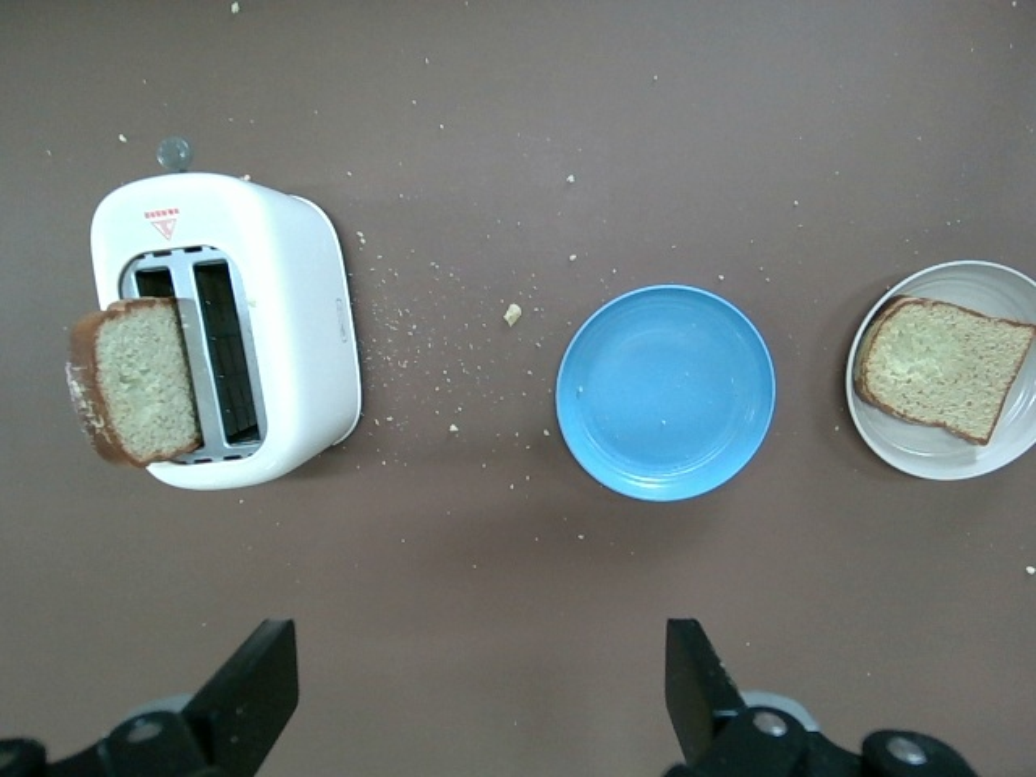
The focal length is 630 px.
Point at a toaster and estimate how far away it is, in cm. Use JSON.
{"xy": [246, 254], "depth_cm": 42.0}
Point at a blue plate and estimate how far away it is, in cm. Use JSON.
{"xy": [667, 389], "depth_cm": 58.0}
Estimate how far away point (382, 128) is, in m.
0.56
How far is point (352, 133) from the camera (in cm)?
55.7
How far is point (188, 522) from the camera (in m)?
0.62
